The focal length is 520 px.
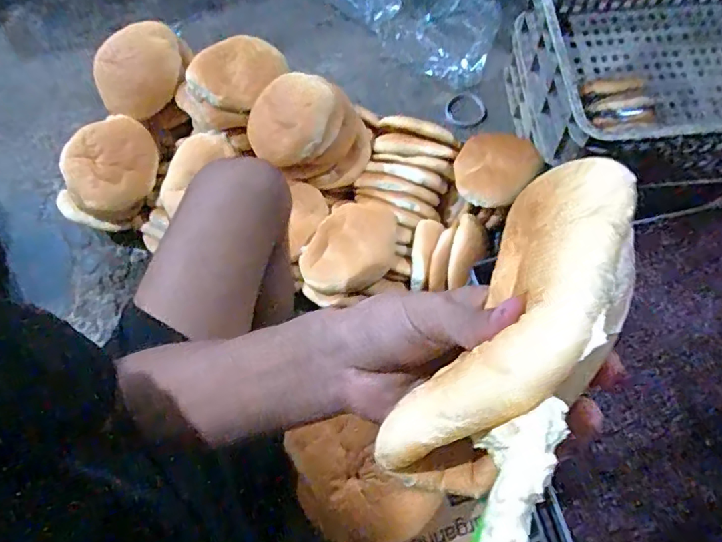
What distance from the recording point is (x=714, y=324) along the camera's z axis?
0.626 m

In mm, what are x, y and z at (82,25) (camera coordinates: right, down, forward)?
(-811, -714, 1527)

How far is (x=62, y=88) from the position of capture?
1.271m

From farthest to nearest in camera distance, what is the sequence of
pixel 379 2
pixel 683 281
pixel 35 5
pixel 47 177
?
1. pixel 35 5
2. pixel 379 2
3. pixel 47 177
4. pixel 683 281

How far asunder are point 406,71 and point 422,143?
29.4 centimetres

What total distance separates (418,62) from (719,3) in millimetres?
635

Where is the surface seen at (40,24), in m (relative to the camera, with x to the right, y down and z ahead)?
(-0.943, -0.725, 1.542)

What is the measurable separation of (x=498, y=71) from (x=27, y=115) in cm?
114.8

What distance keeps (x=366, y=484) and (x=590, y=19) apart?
41.63 inches

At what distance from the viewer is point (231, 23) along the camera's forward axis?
1.486 meters

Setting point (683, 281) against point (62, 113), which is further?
point (62, 113)

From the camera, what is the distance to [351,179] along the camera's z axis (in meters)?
0.998

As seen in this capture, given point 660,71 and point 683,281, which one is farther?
point 660,71

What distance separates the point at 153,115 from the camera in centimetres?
104.3

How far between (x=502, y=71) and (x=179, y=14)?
0.961 meters

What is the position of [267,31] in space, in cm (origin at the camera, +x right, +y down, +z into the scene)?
(-25.6, -65.6, 143.4)

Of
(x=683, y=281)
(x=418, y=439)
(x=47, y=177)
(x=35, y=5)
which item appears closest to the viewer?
(x=418, y=439)

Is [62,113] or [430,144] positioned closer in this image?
[430,144]

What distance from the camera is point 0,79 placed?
1.347m

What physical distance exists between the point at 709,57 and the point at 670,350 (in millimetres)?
777

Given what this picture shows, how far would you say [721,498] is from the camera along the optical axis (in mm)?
549

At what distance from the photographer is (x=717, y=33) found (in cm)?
108.6

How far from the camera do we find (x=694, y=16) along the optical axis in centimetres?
109.2
